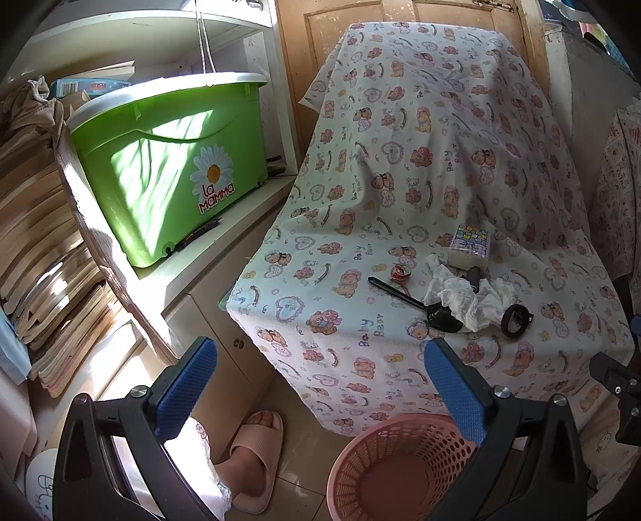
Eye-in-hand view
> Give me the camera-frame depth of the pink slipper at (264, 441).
approx. 43.5 centimetres
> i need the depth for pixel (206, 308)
approx. 37.1 centimetres
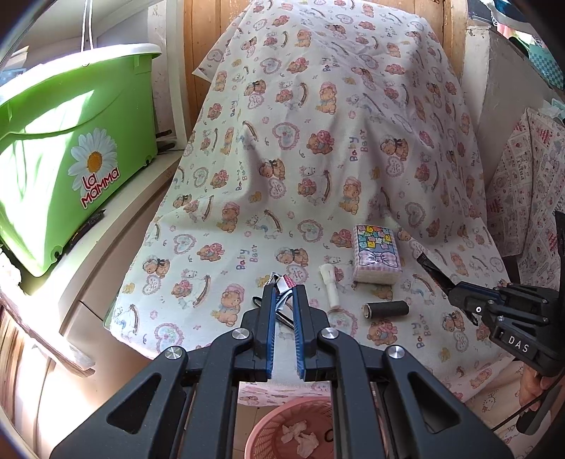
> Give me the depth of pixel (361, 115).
approx. 21.6 centimetres
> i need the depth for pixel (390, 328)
approx. 18.3 centimetres
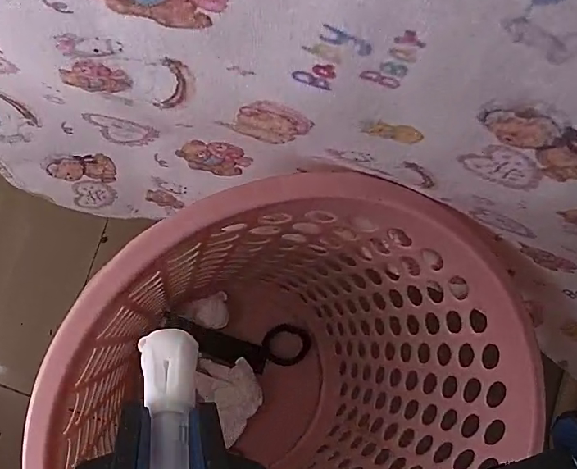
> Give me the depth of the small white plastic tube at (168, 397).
approx. 11.7 centimetres
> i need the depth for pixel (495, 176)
approx. 14.8 centimetres
